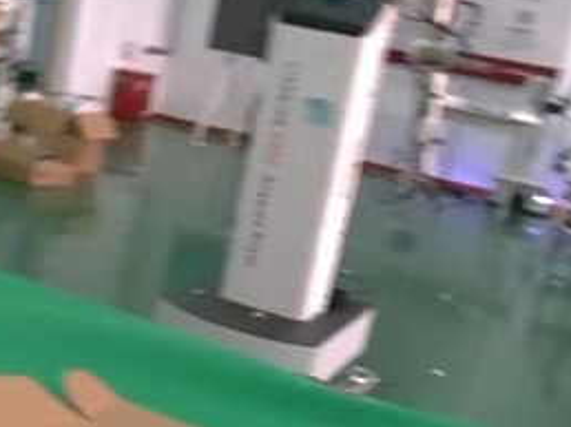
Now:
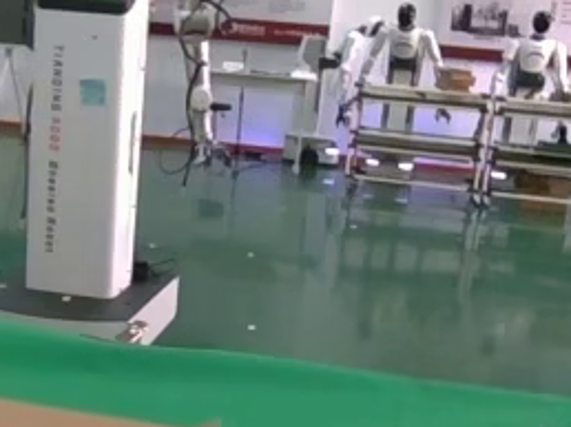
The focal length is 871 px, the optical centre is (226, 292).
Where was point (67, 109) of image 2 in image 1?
[291, 126]
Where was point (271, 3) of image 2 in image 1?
[500, 40]
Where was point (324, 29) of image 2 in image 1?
[552, 72]
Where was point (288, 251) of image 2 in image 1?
[485, 298]
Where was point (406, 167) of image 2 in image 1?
out of view
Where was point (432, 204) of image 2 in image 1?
out of view
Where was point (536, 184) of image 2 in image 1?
out of view
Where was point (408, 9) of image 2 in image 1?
out of view
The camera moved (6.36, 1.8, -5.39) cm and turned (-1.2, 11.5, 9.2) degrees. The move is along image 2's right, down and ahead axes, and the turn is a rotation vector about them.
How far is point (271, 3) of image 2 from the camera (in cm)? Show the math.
In image 1: (500, 40)
Lens distortion: small
With the camera's turn undone = (500, 40) rotated by (1.2, -11.5, -9.2) degrees = (276, 4)
Disparity in x = 276 - 271 = 5 px, too small to triangulate
Depth ≈ 638.6 cm
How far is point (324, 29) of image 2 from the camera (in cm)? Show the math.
In image 1: (552, 72)
Lens distortion: small
With the camera's turn undone = (552, 72) rotated by (1.2, -11.5, -9.2) degrees = (328, 30)
Disparity in x = 328 - 324 = 4 px, too small to triangulate
Depth ≈ 635.9 cm
